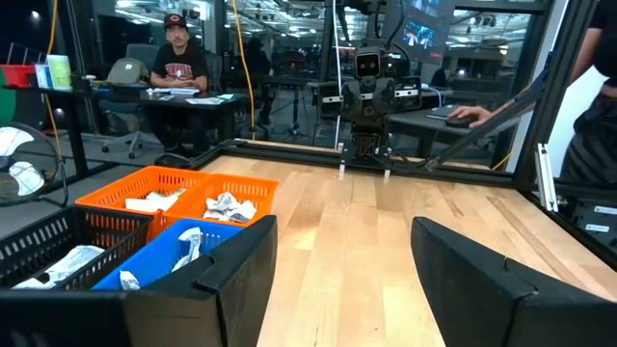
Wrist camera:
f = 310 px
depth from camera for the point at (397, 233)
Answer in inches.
18 in

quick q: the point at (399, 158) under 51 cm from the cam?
no

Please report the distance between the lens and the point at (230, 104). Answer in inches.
82 in

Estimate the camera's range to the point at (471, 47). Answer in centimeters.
258 cm

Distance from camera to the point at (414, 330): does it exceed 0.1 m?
yes

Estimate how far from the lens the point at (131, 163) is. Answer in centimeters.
272 cm

